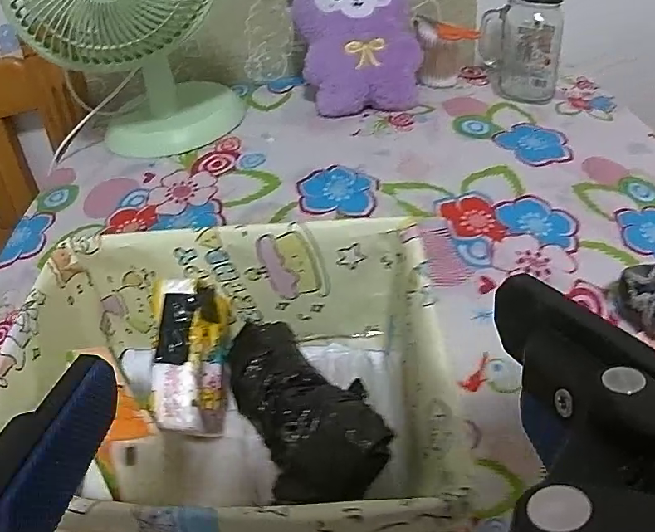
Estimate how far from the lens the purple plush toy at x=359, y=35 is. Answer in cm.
51.9 centimeters.
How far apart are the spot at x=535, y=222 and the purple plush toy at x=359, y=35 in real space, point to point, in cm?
28.4 centimeters.
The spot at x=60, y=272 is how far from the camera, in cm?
24.7 centimeters.
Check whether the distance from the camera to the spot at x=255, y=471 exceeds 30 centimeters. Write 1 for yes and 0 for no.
0
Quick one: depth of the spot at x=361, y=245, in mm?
258 millimeters.
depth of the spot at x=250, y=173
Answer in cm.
48.4 centimeters.
